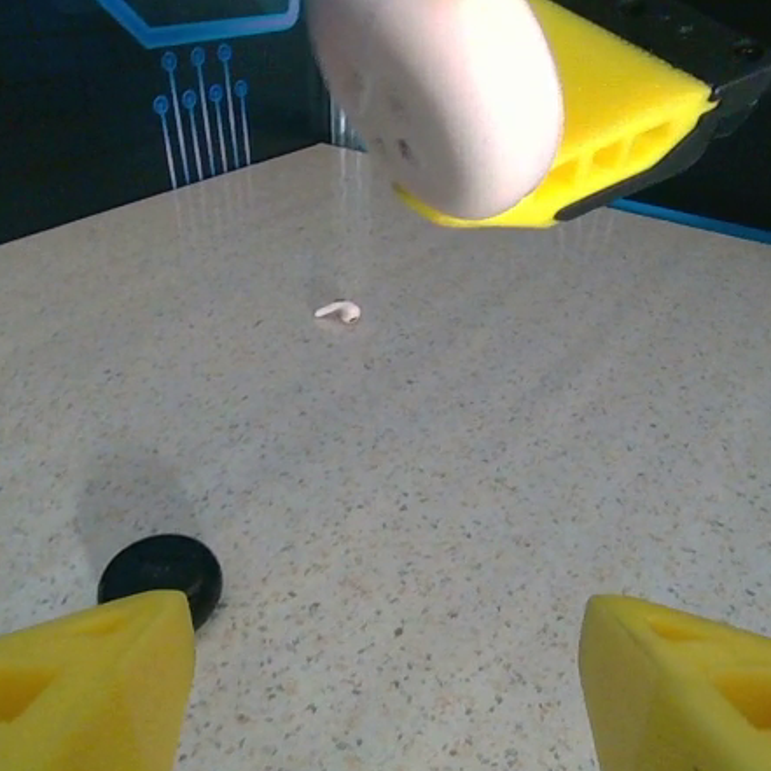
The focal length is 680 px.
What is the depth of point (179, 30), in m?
0.678
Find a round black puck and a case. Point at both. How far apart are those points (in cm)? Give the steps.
Round black puck: pixel (161, 574), depth ≈ 27.1 cm
Case: pixel (437, 84), depth ≈ 9.2 cm
Difference across the image ≈ 15.1 cm
Depth difference = 27.1 - 9.2 = 17.9 cm
Straight-line distance = √(difference across the image² + depth difference²) = √(15.1² + 17.9²) = 23.4 cm
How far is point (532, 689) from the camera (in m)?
0.253
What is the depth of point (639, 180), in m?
0.153
